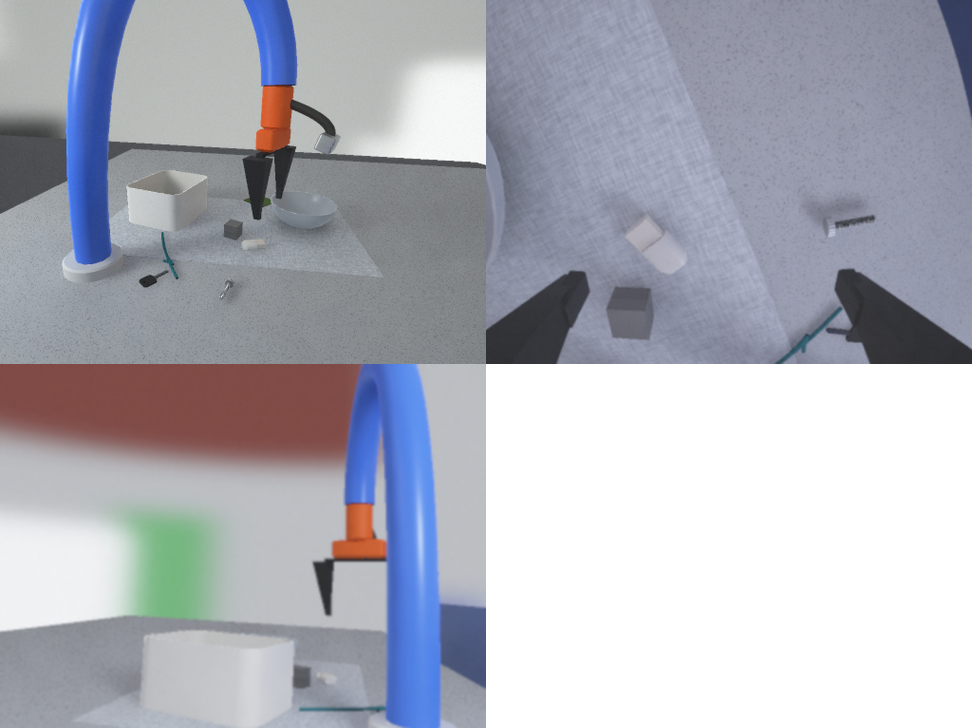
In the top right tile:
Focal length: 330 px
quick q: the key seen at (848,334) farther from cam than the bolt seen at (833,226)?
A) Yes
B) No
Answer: A) Yes
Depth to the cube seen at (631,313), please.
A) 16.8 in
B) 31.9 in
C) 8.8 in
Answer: C) 8.8 in
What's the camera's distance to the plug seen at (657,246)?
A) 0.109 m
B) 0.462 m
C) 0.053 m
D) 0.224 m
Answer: D) 0.224 m
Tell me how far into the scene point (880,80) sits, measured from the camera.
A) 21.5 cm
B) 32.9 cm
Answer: A) 21.5 cm
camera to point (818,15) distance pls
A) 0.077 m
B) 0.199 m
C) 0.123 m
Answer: B) 0.199 m
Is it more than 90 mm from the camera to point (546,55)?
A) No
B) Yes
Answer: B) Yes
